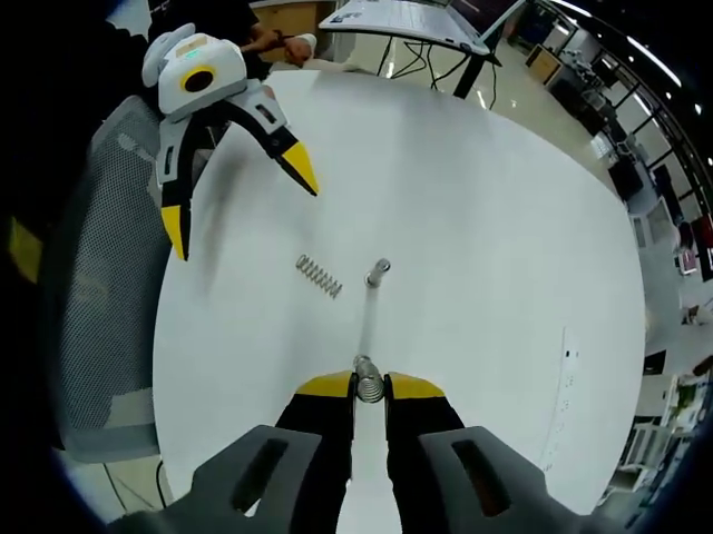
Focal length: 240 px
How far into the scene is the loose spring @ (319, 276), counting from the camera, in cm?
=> roughly 23.9 centimetres
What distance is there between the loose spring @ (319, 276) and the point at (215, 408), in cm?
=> roughly 19.3 centimetres
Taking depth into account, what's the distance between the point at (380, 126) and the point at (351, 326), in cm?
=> roughly 28.7 centimetres
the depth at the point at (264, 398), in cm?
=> roughly 20.0 centimetres
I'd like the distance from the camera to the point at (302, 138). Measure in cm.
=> roughly 28.3 centimetres
